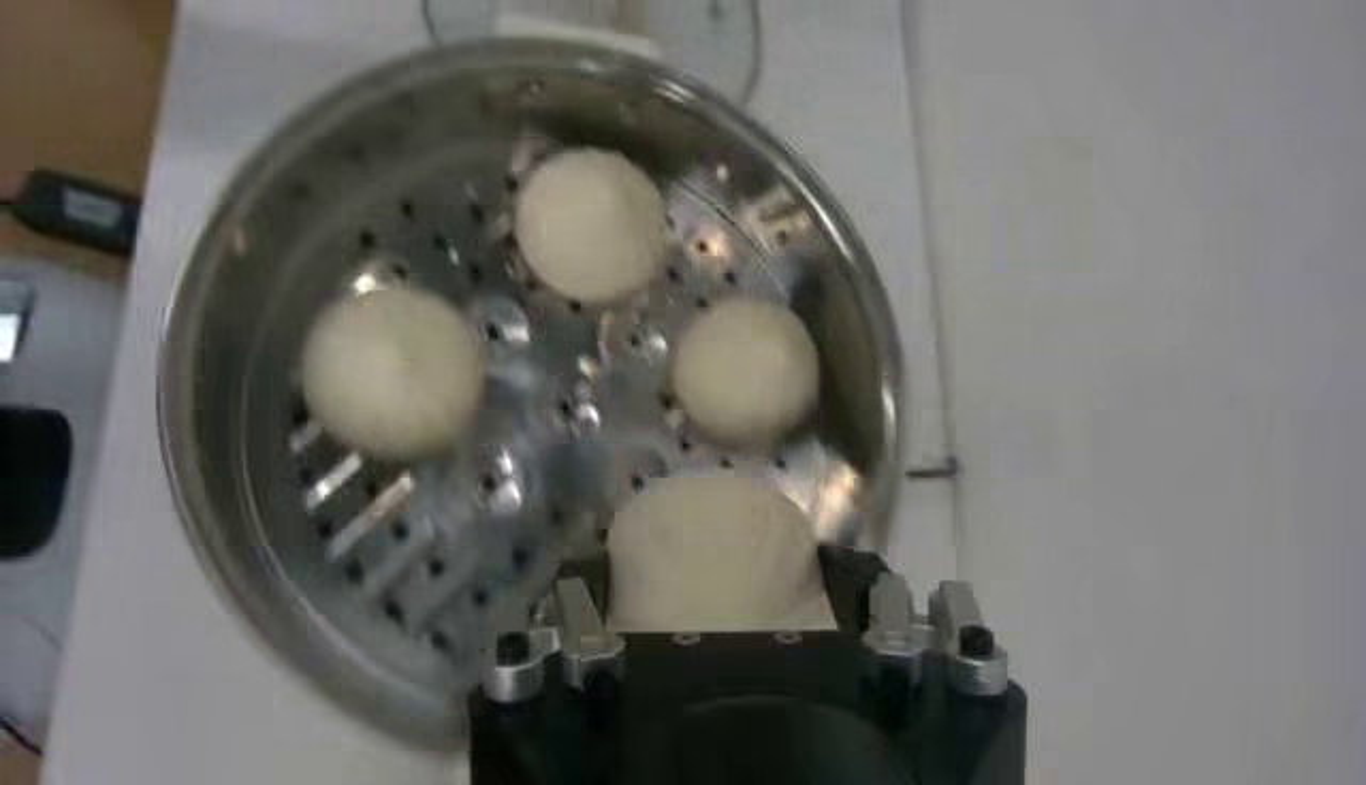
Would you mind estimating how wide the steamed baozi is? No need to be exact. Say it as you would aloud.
seven centimetres
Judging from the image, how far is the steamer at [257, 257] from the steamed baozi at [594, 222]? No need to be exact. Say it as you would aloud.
fourteen centimetres
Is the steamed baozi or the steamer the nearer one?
the steamer
